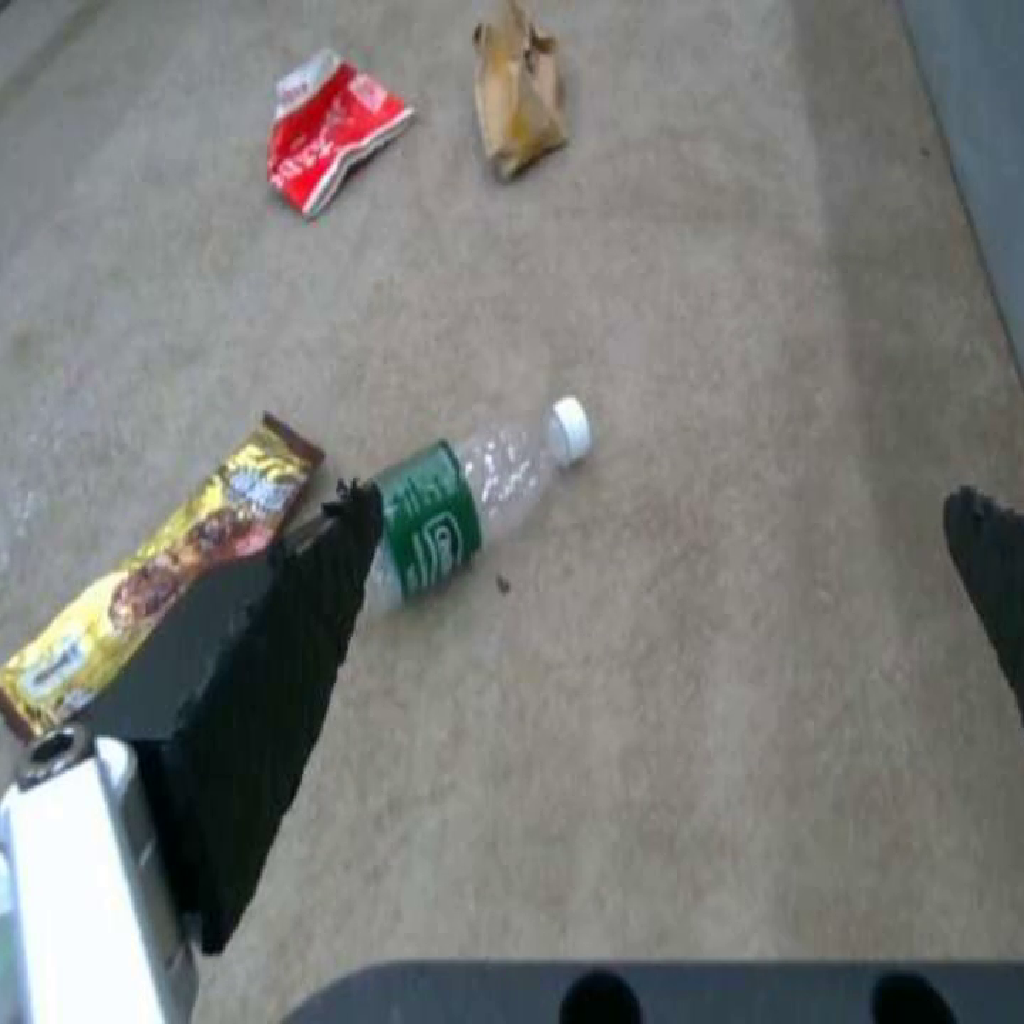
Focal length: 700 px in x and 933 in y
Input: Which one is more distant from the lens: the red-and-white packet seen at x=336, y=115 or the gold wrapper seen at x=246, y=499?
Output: the red-and-white packet
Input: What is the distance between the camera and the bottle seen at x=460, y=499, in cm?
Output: 40.9cm
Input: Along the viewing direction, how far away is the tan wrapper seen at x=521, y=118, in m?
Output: 0.657m
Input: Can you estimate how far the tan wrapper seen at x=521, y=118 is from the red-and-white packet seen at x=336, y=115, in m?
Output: 0.212m
